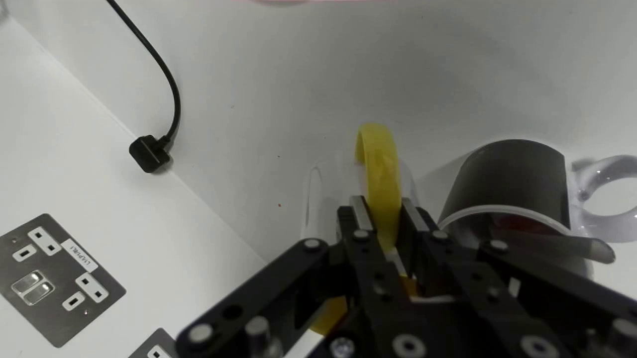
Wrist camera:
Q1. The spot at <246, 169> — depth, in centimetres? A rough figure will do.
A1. about 45 centimetres

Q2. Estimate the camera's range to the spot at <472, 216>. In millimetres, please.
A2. about 210 millimetres

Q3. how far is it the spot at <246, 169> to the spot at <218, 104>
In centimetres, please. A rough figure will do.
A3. about 9 centimetres

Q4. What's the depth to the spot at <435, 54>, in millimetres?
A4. about 268 millimetres

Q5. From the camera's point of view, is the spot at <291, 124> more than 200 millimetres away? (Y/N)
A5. Y

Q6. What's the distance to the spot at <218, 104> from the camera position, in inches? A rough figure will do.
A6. about 16 inches

